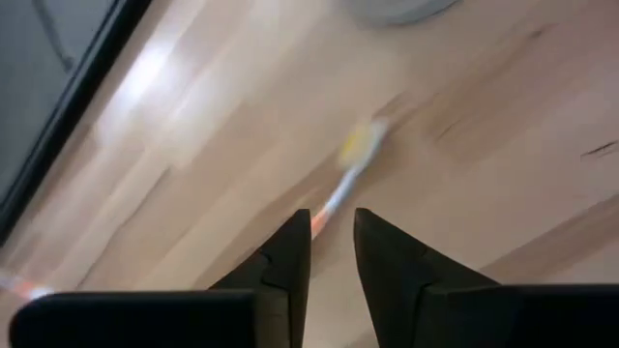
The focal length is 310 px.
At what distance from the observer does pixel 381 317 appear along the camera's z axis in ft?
0.263

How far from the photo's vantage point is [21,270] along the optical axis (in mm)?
410

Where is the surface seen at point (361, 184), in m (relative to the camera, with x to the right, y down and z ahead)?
(0.033, 0.008, 0.192)

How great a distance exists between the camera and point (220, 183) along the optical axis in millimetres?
245

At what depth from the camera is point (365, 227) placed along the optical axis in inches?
3.46

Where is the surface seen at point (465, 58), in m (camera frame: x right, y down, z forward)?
(0.083, -0.059, 0.163)

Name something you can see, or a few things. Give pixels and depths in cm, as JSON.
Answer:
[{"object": "orange-handled toothbrush", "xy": [350, 159], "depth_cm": 18.4}]

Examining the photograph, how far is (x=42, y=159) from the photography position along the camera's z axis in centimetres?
36.3

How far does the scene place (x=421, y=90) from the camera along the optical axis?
17.4 centimetres

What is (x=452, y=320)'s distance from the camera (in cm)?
4.8

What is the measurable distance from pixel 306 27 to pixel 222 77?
0.076 meters

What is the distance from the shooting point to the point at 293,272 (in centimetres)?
6.7

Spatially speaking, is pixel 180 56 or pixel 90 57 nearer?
pixel 180 56

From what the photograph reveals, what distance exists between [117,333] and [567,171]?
181mm

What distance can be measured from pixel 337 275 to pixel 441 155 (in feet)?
0.320

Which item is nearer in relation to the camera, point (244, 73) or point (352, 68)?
point (352, 68)

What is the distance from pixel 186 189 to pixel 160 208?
1.51 inches

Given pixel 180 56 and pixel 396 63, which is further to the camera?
pixel 180 56
